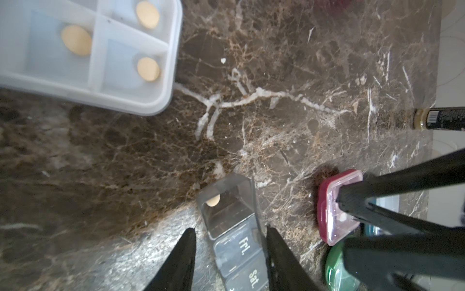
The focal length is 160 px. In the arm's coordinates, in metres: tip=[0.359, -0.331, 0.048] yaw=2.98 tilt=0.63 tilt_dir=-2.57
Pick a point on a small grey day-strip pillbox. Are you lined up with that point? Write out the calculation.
Small grey day-strip pillbox: pixel (241, 248)
Going straight down, the gripper lands at: (220, 227)
Offset right in the picture ~ 0.014 m
Offset up in the picture ~ -0.017 m
Picture right, in the arm's axes = (cos(yaw), sin(yaw)) = (cos(2.98), sin(2.98)) = (-0.987, 0.161)
Picture up, in the arm's axes = (-sin(yaw), cos(yaw)) = (-0.161, -0.987)
Move = offset right * picture right + offset up * picture up = 0.014 * (-0.987, 0.161) + (-0.017) * (-0.161, -0.987) = (-0.011, 0.019) m
Target = tip + move = (0.359, -0.331) + (-0.011, 0.019) = (0.348, -0.312) m
Length of the move = sqrt((-0.011)**2 + 0.019**2) = 0.022 m
Lined up (within 0.02 m)? 0.022 >= 0.02, so no
